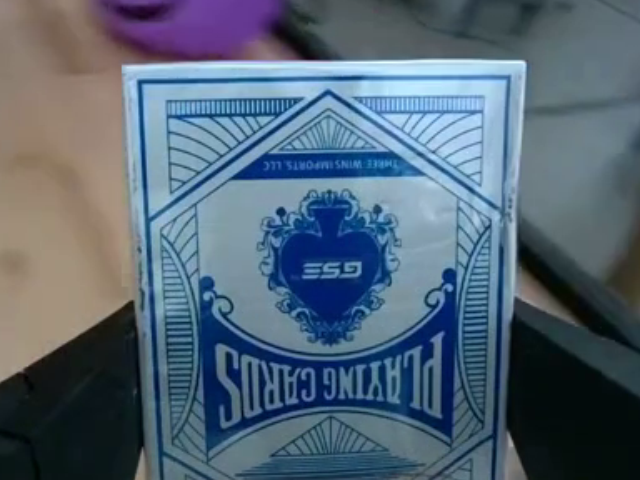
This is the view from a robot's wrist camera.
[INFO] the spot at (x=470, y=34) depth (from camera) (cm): 316.1
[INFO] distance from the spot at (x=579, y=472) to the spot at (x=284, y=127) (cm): 6.6
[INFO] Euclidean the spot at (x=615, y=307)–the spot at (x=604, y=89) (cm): 290.5
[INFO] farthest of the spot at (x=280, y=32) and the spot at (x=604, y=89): spot at (x=604, y=89)
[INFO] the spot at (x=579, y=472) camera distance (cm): 7.9
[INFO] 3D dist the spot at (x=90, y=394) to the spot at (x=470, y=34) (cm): 343.2
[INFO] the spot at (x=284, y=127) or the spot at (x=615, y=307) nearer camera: spot at (x=284, y=127)
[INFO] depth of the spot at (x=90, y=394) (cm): 7.1
